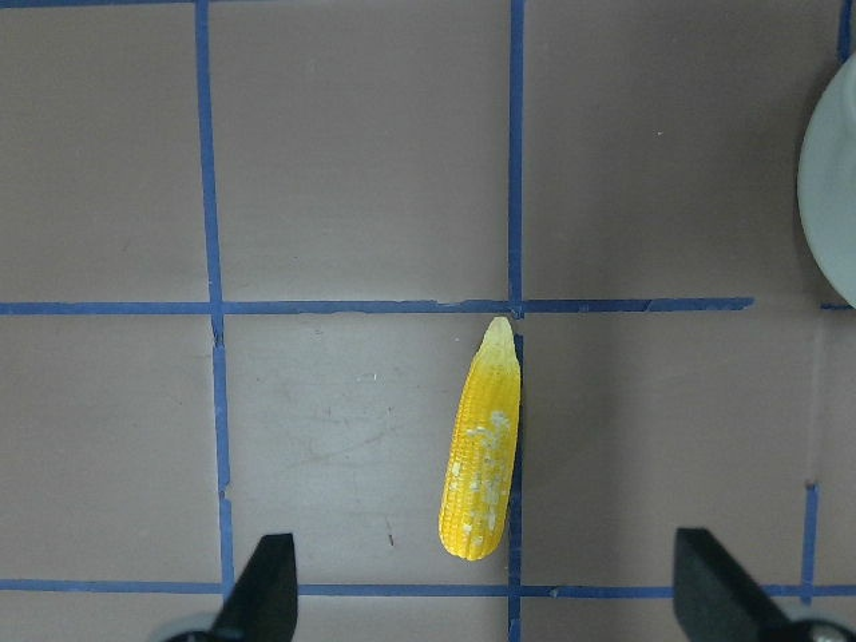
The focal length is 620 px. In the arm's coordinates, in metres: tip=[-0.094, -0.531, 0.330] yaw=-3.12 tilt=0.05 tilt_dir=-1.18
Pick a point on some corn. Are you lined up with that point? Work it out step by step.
Corn: at (479, 468)
Going straight down, the gripper lands at: (458, 366)
Gap right in the picture ≈ 0.013 m
Gap up in the picture ≈ -0.070 m
Picture right, in the arm's axes = (cos(yaw), sin(yaw)) = (cos(-3.12), sin(-3.12)) = (-1.000, -0.022)
Picture up, in the arm's axes = (-sin(yaw), cos(yaw)) = (0.022, -1.000)
Move = gap right * picture right + gap up * picture up = 0.013 * (-1.000, -0.022) + (-0.070) * (0.022, -1.000) = (-0.015, 0.070) m
New position = tip + move = (-0.094, -0.531) + (-0.015, 0.070) = (-0.109, -0.461) m
Length of the move = sqrt((-0.015)^2 + 0.070^2) = 0.072 m
Lined up (within 0.02 m)? 0.072 >= 0.02, so no
